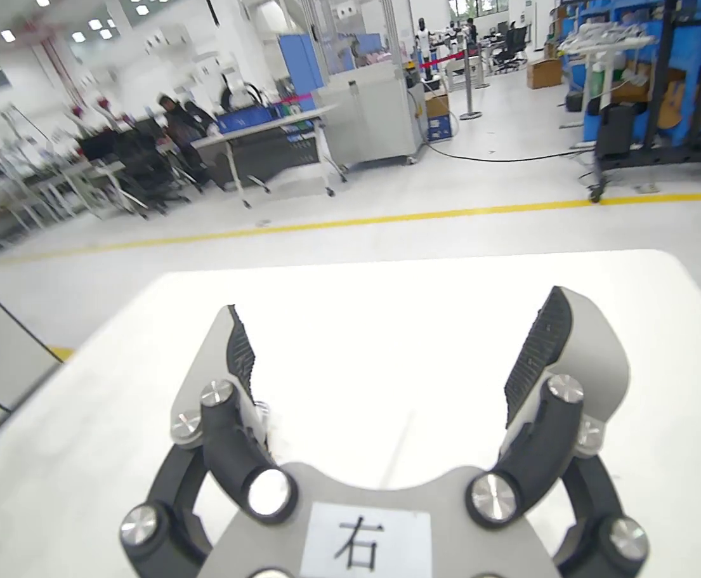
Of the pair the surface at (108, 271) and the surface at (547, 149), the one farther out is the surface at (108, 271).
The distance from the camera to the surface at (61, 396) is 0.50 meters.
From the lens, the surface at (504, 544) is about 0.05 meters away.
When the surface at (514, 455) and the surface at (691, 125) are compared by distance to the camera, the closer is the surface at (514, 455).
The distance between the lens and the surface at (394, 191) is 2.63 meters.
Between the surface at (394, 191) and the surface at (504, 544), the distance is 2.75 meters.
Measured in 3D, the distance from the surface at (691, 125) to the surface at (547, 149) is 1.04 meters.
